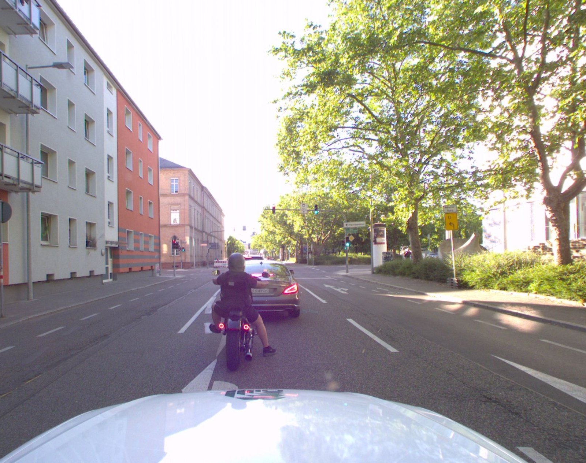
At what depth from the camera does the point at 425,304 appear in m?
11.5

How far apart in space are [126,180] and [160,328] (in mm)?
18279

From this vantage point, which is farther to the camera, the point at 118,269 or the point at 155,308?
the point at 118,269

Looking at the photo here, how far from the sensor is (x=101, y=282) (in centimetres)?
1865

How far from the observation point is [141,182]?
2586cm

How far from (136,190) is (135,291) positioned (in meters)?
10.7

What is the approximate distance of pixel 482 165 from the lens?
19.0 meters

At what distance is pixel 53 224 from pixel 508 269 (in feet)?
59.4

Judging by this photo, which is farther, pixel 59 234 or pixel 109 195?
pixel 109 195

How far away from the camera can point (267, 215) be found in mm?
75929

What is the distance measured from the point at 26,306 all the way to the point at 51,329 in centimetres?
426

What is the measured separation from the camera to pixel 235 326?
14.9 feet

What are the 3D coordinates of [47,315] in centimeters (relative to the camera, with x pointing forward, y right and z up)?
(950, -726, -243)

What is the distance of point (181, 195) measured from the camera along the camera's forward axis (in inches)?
1869

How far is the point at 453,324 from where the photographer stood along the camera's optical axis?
27.1ft

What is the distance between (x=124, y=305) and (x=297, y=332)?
7332mm

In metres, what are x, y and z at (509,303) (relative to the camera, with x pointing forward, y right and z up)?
(11.06, 6.15, -2.10)

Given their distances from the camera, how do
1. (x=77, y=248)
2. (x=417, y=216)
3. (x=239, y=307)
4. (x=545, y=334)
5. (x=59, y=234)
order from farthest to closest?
(x=417, y=216), (x=77, y=248), (x=59, y=234), (x=545, y=334), (x=239, y=307)

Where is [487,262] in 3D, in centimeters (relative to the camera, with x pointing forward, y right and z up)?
(1468, 732, -123)

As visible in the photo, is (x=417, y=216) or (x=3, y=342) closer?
(x=3, y=342)

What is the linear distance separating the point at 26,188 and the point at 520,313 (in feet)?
49.5

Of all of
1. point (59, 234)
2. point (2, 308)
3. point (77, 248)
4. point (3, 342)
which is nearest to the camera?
point (3, 342)

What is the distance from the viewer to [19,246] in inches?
460
